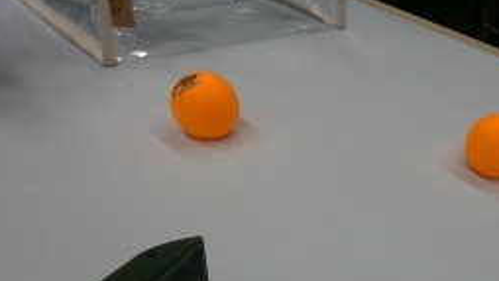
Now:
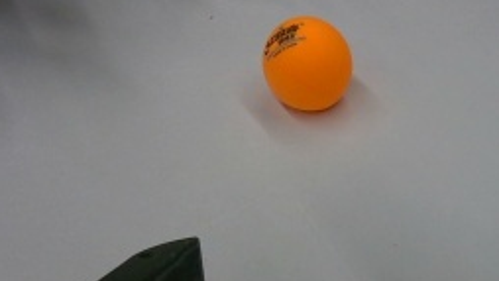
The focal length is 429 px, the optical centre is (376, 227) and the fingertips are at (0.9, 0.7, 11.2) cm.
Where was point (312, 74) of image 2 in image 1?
[208, 106]
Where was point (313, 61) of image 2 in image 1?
[209, 99]
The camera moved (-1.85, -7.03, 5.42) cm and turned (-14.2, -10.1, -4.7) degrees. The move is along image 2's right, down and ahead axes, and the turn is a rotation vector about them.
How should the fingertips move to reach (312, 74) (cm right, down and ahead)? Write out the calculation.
In image 1: (208, 106)
Lens distortion: small
Corrected for the turn = (208, 106) rotated by (14.2, 10.1, 4.7) degrees = (293, -22)
Shift in y = -22 − 74 = -96 px
Pixels from centre = -22 − 227 = -249 px
Depth = (focal length × move down − pixels from centre × move ahead) ÷ shift = (429 × (-7.03) − (-249) × 5.42) ÷ (-96) = (-3015.87 − (-1349.58)) ÷ (-96) = -1666.29 ÷ (-96) = 17.4 cm
Right of the camera = (x − centre x) × depth ÷ focal length = (312 − 376) × 17.4 ÷ 429 = -2.6 cm
Down from the camera = (y − centre y) × depth ÷ focal length = (74 − 227) × 17.4 ÷ 429 = -6.2 cm
Offset = (right, down, depth) − fingertips = (-2.6, -6.2, 17.4) − (0.9, 0.7, 11.2) = (-3.5, -6.9, 6.2) cm
If I closed now, would that point be between the fingertips? no
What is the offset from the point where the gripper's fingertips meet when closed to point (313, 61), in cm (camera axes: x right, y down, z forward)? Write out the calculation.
In image 1: (209, 99)
Lens distortion: small
Corrected for the turn = (209, 99) rotated by (14.2, 10.1, 4.7) degrees = (294, -30)
Shift in y = -30 − 61 = -91 px
Pixels from centre = -30 − 227 = -257 px
Depth = (focal length × move down − pixels from centre × move ahead) ÷ shift = (429 × (-7.03) − (-257) × 5.42) ÷ (-91) = (-3015.87 − (-1392.94)) ÷ (-91) = -1622.93 ÷ (-91) = 17.8 cm
Right of the camera = (x − centre x) × depth ÷ focal length = (313 − 376) × 17.8 ÷ 429 = -2.6 cm
Down from the camera = (y − centre y) × depth ÷ focal length = (61 − 227) × 17.8 ÷ 429 = -6.9 cm
Offset = (right, down, depth) − fingertips = (-2.6, -6.9, 17.8) − (0.9, 0.7, 11.2) = (-3.5, -7.6, 6.6) cm
If I closed now, would that point be between the fingertips? no
